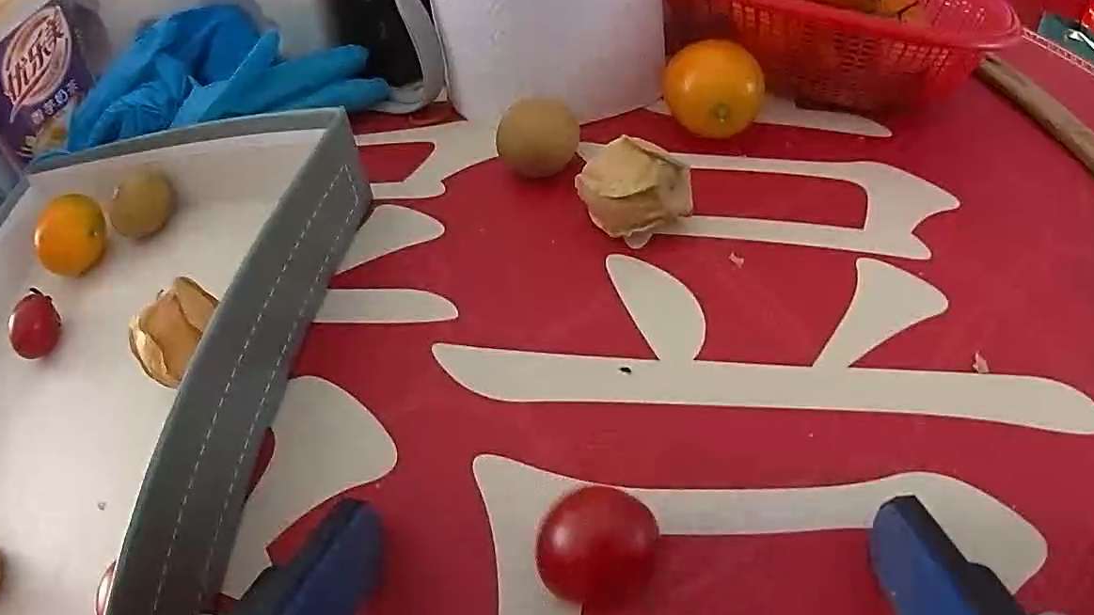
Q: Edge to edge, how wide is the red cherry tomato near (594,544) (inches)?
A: Approx. 0.8 in.
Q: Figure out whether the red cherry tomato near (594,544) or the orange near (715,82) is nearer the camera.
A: The red cherry tomato.
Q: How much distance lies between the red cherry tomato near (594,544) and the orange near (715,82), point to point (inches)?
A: Approx. 5.5 in.
